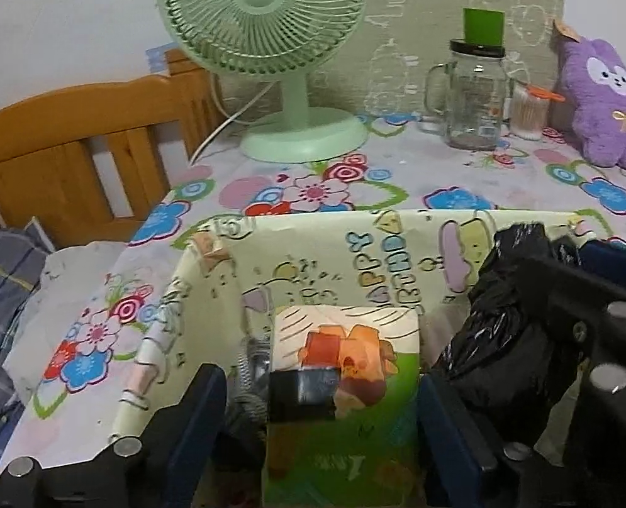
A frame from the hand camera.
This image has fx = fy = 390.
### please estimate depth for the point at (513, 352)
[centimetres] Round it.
Its depth is about 10 cm.

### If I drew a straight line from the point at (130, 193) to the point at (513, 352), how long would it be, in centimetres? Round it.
Just about 73 cm.

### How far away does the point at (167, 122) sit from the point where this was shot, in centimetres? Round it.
Estimated at 61 cm.

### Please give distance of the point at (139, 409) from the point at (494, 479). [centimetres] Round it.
I'd say 10 cm.

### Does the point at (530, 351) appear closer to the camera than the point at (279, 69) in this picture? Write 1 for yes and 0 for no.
1

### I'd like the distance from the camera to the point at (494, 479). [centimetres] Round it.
The depth is 6 cm.

